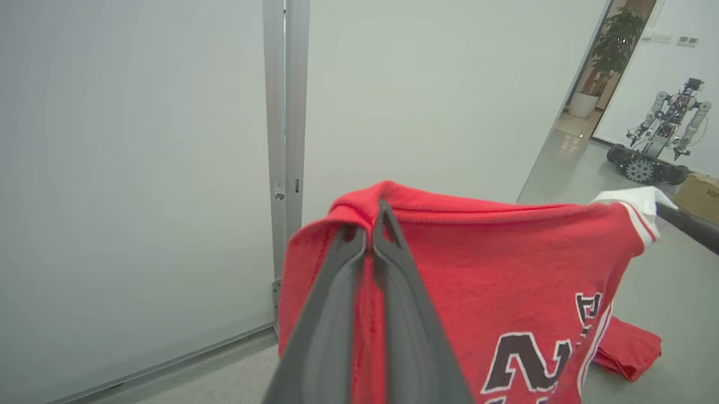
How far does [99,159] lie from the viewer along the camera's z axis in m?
0.38

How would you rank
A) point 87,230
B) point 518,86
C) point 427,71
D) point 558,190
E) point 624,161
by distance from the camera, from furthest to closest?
point 624,161
point 558,190
point 518,86
point 427,71
point 87,230

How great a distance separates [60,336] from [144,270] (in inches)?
7.88

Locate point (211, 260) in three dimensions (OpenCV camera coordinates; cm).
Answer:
(-30.2, 13.9, 55.2)

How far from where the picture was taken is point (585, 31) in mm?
771

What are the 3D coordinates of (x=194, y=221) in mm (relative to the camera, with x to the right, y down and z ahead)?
(-302, 53, 493)

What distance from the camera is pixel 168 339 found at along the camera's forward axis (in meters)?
0.59

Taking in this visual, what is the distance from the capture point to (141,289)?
1.654ft

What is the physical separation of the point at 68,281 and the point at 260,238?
319mm

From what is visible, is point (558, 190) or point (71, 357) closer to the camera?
point (71, 357)

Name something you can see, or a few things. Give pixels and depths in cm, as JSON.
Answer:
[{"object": "folded garment", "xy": [628, 347], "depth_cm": 43.6}]

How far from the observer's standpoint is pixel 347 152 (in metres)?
0.60

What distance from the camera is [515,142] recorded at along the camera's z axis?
0.91 metres

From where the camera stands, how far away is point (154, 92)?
1.216 ft

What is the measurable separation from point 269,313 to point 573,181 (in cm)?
276.7

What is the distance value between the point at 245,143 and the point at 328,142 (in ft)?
0.55

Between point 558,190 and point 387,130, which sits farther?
point 558,190

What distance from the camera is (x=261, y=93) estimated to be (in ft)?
1.46
